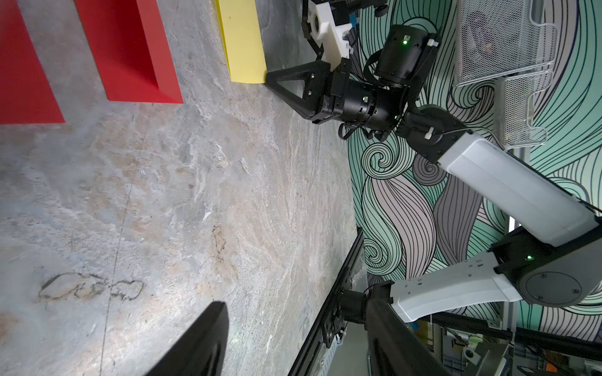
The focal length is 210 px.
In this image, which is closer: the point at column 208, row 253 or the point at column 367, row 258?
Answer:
point at column 208, row 253
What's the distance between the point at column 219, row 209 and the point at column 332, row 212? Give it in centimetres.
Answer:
34.3
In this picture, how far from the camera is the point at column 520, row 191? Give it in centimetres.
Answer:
28.2
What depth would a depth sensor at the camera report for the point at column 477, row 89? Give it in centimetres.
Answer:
53.8
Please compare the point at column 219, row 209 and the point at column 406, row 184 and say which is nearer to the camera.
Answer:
point at column 219, row 209
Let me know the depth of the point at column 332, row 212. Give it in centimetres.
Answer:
53.4
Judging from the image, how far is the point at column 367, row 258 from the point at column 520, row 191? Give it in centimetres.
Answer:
59.6
